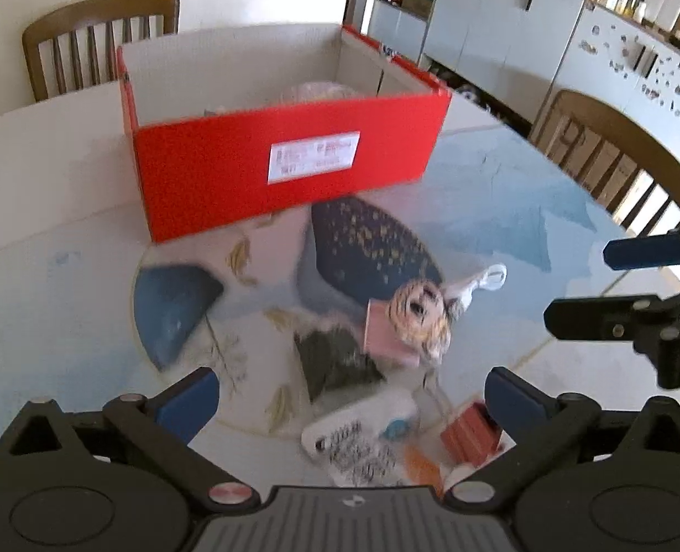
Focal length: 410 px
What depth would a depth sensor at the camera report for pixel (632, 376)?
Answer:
about 29.9cm
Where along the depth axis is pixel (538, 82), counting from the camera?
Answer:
about 186.5cm
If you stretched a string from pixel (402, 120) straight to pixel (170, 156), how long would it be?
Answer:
about 19.8cm
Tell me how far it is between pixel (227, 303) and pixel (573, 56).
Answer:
about 214.3cm
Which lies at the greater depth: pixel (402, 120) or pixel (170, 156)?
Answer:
pixel (402, 120)
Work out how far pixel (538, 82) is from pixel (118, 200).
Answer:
about 220.9cm
